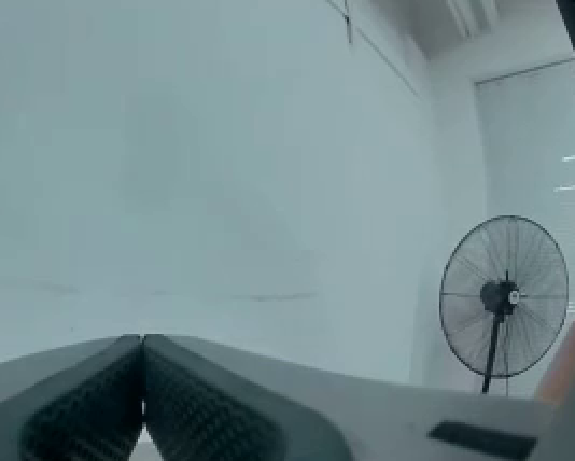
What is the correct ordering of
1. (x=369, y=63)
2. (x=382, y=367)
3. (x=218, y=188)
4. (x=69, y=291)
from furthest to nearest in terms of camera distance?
1. (x=382, y=367)
2. (x=369, y=63)
3. (x=218, y=188)
4. (x=69, y=291)

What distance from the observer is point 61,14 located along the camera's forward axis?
367mm

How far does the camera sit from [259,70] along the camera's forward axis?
2.542 ft

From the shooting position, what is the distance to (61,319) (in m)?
0.418

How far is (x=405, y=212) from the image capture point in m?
1.635

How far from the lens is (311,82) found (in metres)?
0.963

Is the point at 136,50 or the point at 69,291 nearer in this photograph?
the point at 69,291

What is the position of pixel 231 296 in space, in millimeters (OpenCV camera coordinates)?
(-116, 146, 724)

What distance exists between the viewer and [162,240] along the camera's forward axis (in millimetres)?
568

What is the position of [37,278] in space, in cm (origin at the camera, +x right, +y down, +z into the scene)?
(-35.5, 8.7, 38.4)

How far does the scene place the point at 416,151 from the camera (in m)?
1.796

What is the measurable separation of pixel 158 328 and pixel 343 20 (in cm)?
124.6

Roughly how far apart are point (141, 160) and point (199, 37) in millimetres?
321

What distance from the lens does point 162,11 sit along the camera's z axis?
53.3 centimetres

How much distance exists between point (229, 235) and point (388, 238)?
92.5 cm

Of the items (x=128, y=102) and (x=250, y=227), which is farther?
(x=250, y=227)

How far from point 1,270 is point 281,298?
0.660 metres
